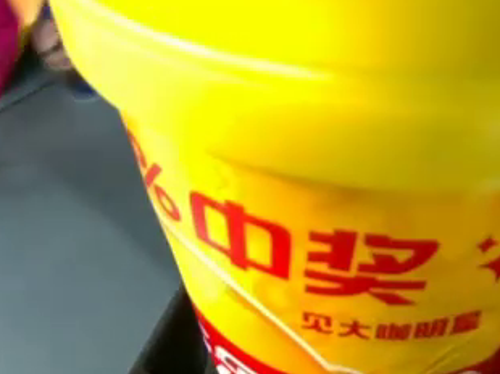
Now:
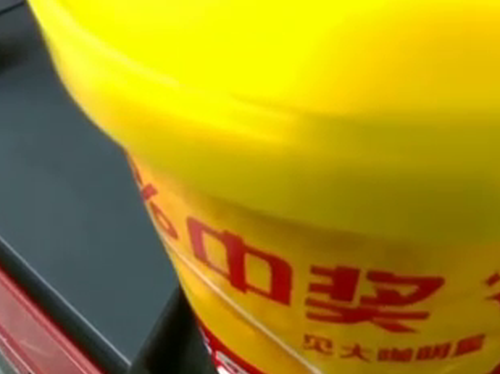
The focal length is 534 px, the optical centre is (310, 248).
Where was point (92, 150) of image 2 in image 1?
[20, 279]
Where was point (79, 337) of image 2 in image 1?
out of view
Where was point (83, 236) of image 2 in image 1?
out of view
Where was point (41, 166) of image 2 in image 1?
out of view
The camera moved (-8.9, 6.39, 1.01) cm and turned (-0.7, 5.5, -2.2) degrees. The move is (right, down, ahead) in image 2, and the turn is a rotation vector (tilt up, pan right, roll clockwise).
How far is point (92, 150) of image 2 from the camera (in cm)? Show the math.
Same point in image 1: (20, 279)
Lens distortion: small
Without the rotation = (20, 279) rotated by (0.7, -5.5, 2.2) degrees = (-51, 261)
Shift in x = -51 - 92 = -143 px
Pixels from centre = -51 - 310 = -361 px
Depth = (focal length * move right - pixels from centre * move ahead) / shift = (534 * (-8.9) - (-361) * 1.01) / (-143) = (-4752.6 - (-364.61)) / (-143) = -4387.99 / (-143) = 30.7 cm
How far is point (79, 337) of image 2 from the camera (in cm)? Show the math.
Same point in image 1: out of view, so can't triangulate
Estimated depth ≈ 24.6 cm
